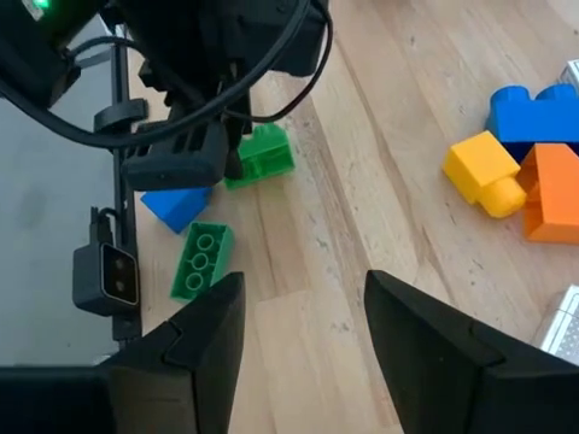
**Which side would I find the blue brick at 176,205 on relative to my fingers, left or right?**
left

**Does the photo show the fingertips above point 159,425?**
yes

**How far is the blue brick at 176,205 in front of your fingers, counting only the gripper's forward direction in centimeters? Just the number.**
20.2

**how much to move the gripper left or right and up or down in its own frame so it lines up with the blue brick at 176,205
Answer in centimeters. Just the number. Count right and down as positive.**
[-8.3, 4.4]

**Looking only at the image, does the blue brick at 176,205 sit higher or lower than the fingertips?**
higher

